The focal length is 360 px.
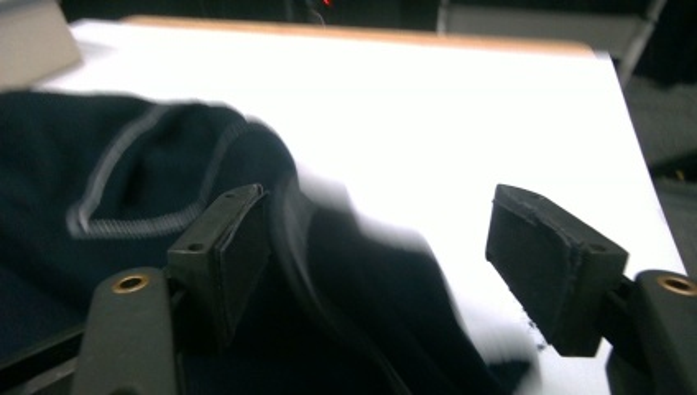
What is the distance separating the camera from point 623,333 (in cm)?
6.3

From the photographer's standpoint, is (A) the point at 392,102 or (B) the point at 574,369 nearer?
(B) the point at 574,369

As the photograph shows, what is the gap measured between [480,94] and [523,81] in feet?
0.171

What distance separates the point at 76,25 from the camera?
59.3cm

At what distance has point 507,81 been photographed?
35.6 cm

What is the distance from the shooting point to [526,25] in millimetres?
1496

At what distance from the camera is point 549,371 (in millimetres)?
165

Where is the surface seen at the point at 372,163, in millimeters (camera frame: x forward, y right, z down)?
(276, 19, -26)

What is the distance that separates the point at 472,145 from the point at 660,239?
13.1 cm

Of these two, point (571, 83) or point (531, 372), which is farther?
point (571, 83)

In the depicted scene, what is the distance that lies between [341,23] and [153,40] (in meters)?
1.549

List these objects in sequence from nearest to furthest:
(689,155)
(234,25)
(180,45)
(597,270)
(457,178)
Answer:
(597,270)
(457,178)
(180,45)
(234,25)
(689,155)

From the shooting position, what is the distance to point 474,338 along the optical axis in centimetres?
17.5

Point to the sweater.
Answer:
(99, 247)

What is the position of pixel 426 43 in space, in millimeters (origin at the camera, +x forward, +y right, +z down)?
(445, 98, -192)

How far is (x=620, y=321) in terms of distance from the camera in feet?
0.211

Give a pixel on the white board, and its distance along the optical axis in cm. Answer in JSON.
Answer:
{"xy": [452, 106], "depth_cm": 33.0}

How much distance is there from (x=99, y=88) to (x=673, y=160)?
144.1 centimetres

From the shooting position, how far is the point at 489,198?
24.2 cm
